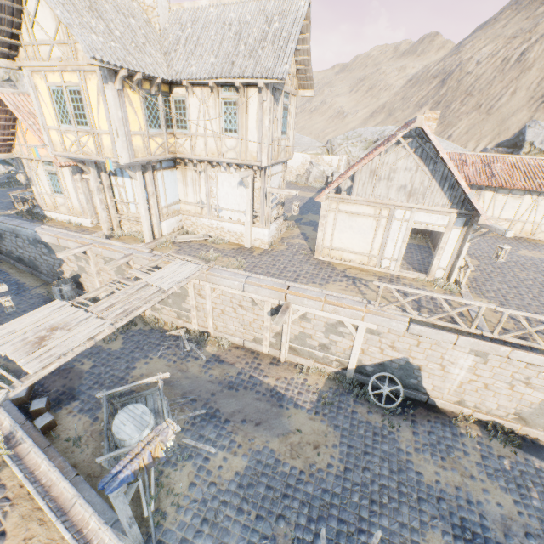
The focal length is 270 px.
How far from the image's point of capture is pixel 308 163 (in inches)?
1158

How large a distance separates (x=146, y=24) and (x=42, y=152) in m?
8.30

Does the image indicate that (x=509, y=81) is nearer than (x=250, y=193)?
No

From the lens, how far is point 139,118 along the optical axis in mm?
10602

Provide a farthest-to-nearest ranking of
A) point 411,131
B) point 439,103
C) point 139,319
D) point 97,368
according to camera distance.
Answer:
1. point 439,103
2. point 139,319
3. point 97,368
4. point 411,131

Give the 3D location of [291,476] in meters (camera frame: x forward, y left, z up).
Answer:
(7.84, -0.55, -5.89)

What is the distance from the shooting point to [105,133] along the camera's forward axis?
33.1 feet

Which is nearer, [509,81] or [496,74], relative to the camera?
[509,81]

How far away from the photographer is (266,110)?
35.4 ft

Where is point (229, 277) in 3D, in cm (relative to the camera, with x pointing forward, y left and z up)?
(1098, 170, -22)

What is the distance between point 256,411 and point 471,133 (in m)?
54.4

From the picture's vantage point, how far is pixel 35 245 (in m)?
14.8

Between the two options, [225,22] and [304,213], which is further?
[304,213]

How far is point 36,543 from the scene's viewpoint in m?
4.00

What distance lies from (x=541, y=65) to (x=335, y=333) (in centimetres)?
6341

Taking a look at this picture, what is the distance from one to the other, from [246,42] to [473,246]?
50.7 ft

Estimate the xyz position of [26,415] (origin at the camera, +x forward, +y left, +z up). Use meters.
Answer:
(9.03, 8.14, -4.76)

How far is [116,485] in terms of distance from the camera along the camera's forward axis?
4922mm

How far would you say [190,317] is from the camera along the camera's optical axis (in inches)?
508

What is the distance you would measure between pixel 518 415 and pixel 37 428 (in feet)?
51.5

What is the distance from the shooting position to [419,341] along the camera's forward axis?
9273mm

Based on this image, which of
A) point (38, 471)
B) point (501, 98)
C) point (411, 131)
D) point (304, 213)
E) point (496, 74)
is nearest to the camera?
point (38, 471)

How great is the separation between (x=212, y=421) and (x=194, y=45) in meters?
14.6
